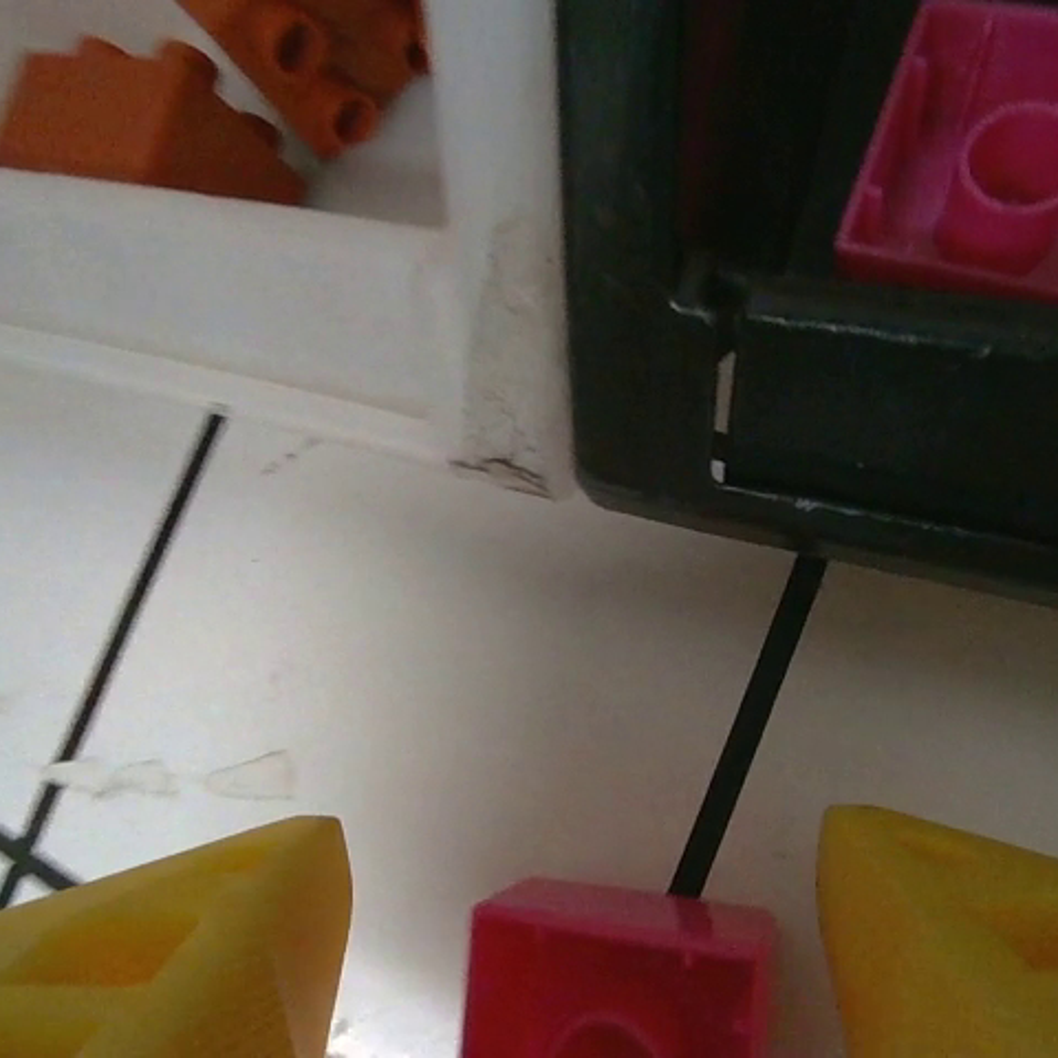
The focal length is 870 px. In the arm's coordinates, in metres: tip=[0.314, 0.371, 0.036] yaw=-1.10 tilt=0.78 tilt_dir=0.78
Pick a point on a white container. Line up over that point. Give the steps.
White container: at (386, 314)
Spot straight below the gripper: (627, 843)
Gap right in the image ≈ -0.011 m
Gap up in the image ≈ 0.054 m
Image right, in the arm's axes = (cos(yaw), sin(yaw)) = (cos(-1.10), sin(-1.10)) = (0.454, -0.891)
Image up, in the arm's axes = (-sin(yaw), cos(yaw)) = (0.891, 0.454)
Move = gap right * image right + gap up * image up = -0.011 * (0.454, -0.891) + 0.054 * (0.891, 0.454) = (0.043, 0.034) m
Goal = tip + move = (0.314, 0.371) + (0.043, 0.034) = (0.357, 0.405) m
Distance to move = sqrt(0.043^2 + 0.034^2) = 0.055 m
Already lined up (within 0.02 m)? 0.055 >= 0.02, so no
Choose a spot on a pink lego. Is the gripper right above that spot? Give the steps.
Pink lego: at (1041, 137)
Spot straight below the gripper: (627, 843)
Gap right in the image ≈ 0.055 m
Gap up in the image ≈ 0.073 m
Image right, in the arm's axes = (cos(yaw), sin(yaw)) = (cos(-1.10), sin(-1.10)) = (0.454, -0.891)
Image up, in the arm's axes = (-sin(yaw), cos(yaw)) = (0.891, 0.454)
Move = gap right * image right + gap up * image up = 0.055 * (0.454, -0.891) + 0.073 * (0.891, 0.454) = (0.090, -0.016) m
Goal = tip + move = (0.314, 0.371) + (0.090, -0.016) = (0.404, 0.355) m
Distance to move = sqrt(0.090^2 + (-0.016)^2) = 0.091 m
Lined up (within 0.02 m)? 0.091 >= 0.02, so no
